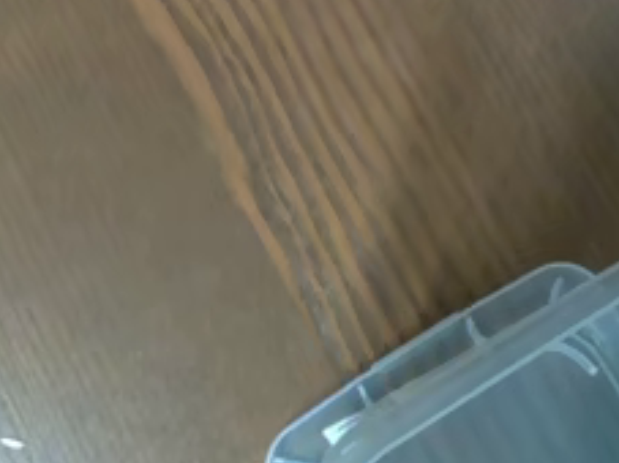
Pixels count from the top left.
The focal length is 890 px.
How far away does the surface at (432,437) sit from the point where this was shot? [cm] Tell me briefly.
The scene depth at the surface at (432,437) is 31 cm.
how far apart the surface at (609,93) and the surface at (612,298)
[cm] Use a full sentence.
In the real scene, the surface at (609,93) and the surface at (612,298) are separated by 15 cm, point to point.
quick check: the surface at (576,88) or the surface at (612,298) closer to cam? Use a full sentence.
When the surface at (576,88) and the surface at (612,298) are compared by distance to the camera, the closer is the surface at (612,298).
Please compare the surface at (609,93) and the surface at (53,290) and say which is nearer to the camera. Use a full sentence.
Of the surface at (609,93) and the surface at (53,290), the one in front from the camera's view is the surface at (53,290).
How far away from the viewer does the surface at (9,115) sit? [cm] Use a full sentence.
From the viewpoint of this photo, the surface at (9,115) is 31 cm away.
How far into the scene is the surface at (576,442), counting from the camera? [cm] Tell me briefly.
The depth of the surface at (576,442) is 32 cm.
